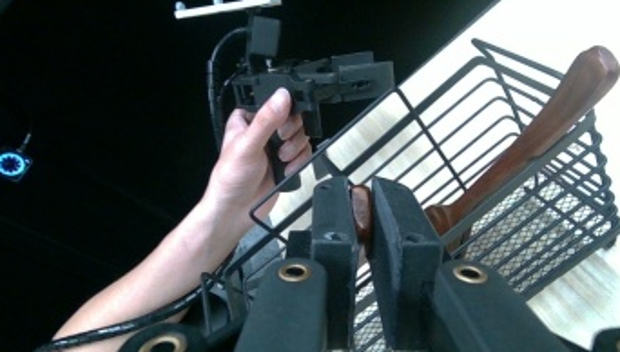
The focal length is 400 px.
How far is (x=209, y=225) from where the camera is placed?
346 millimetres

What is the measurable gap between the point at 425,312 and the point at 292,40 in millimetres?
963

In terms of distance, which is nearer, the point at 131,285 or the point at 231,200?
the point at 231,200

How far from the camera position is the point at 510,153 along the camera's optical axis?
0.171m

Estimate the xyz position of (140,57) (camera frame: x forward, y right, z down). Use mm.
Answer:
(923, -393, -276)

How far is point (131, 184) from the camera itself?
1.187 metres

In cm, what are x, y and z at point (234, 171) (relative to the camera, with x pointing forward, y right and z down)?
(32.1, -6.1, -0.4)

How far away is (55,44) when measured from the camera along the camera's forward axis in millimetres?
857

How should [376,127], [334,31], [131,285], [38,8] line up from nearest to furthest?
[131,285] → [376,127] → [38,8] → [334,31]

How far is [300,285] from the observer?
68 millimetres

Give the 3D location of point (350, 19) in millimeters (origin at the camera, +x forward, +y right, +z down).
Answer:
(955, 99, -380)

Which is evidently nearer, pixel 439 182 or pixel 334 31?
pixel 439 182

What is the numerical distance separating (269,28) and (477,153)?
202mm

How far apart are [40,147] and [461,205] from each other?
114.6 centimetres

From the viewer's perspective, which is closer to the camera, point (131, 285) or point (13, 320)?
point (131, 285)

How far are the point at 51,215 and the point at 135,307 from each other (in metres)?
0.871

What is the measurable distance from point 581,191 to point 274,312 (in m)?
0.248

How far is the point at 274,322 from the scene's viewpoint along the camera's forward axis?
6.0cm

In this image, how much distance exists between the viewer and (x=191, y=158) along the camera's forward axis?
3.835 ft

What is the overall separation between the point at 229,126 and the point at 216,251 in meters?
0.114

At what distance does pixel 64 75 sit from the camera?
0.909 meters

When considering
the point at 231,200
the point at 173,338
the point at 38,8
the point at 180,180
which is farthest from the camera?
the point at 180,180

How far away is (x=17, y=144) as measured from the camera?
38.87 inches
